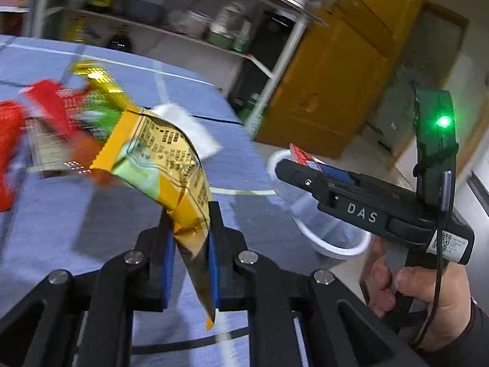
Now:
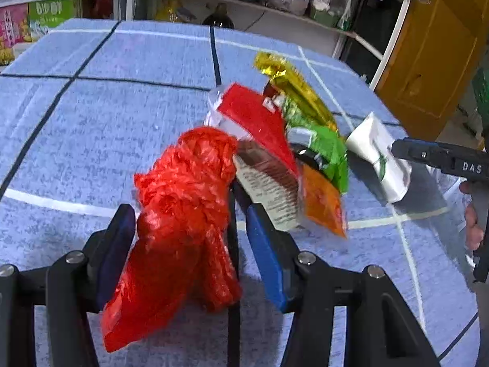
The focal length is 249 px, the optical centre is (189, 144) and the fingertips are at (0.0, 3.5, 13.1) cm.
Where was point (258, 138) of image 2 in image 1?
[48, 114]
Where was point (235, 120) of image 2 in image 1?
[36, 103]
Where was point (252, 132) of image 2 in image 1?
[45, 110]
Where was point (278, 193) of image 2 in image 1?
[61, 149]
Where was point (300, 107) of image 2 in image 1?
[107, 98]
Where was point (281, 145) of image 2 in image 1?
[63, 119]
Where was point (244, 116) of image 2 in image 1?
[40, 100]
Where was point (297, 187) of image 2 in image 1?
[69, 145]
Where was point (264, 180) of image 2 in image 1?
[55, 141]
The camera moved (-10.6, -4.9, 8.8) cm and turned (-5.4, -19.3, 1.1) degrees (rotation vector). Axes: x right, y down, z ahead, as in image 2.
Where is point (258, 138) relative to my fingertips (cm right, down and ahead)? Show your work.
Match in image 1: (48, 114)
Lens distortion: too large to triangulate
Depth by eye ~ 15.2 cm
Right of the camera = (x - centre x) * depth / focal length = (258 - 189) * 15.2 / 249 = 4.2 cm
Down from the camera = (y - centre y) * depth / focal length = (138 - 144) * 15.2 / 249 = -0.4 cm
Offset = (right, down, depth) - fingertips = (4.2, -0.4, 15.2) - (0.0, 3.5, 13.1) = (4.2, -3.9, 2.1) cm
Would the fingertips close on that exact spot? no
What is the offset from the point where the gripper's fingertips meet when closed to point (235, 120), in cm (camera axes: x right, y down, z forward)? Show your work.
Match in image 1: (36, 103)
Lens distortion: too large to triangulate
Depth by eye ~ 15.2 cm
Right of the camera = (x - centre x) * depth / focal length = (235 - 189) * 15.2 / 249 = 2.8 cm
Down from the camera = (y - centre y) * depth / focal length = (120 - 144) * 15.2 / 249 = -1.5 cm
Offset = (right, down, depth) - fingertips = (2.8, -1.5, 15.2) - (0.0, 3.5, 13.1) = (2.8, -5.0, 2.1) cm
Would the fingertips close on that exact spot? no
